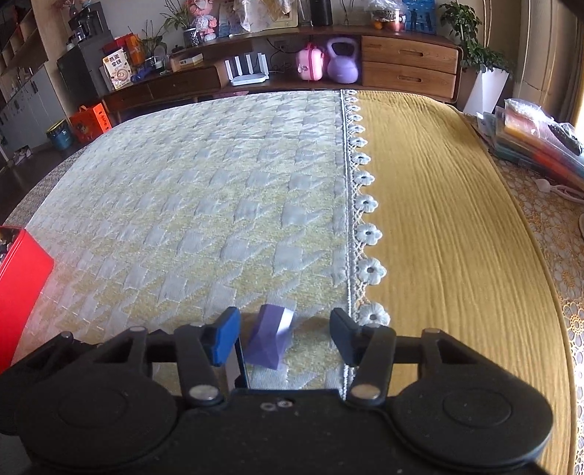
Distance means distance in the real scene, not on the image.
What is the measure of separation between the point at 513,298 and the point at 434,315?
7.4 centimetres

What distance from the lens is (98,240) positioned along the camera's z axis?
0.245m

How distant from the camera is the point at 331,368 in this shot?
0.145m

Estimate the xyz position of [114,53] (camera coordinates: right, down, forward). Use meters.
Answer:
(-1.353, -1.446, 1.423)

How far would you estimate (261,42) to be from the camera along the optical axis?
1393 mm

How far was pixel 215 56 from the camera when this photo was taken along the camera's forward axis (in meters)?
1.419

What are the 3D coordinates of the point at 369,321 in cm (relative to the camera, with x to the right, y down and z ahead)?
(4.8, 5.1, 15.9)

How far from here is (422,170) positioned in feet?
0.832

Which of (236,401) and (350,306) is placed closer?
(236,401)

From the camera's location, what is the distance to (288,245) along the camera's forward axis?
208 mm

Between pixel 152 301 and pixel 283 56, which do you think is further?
pixel 283 56

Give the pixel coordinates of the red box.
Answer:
[19,293]

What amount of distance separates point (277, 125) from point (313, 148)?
80 mm

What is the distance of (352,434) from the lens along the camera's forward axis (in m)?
0.043

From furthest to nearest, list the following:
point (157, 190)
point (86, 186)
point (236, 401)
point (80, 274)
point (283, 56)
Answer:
point (283, 56) > point (86, 186) > point (157, 190) > point (80, 274) > point (236, 401)

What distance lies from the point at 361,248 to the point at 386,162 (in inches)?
4.72

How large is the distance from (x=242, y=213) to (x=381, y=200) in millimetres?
122

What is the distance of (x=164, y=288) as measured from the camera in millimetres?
195
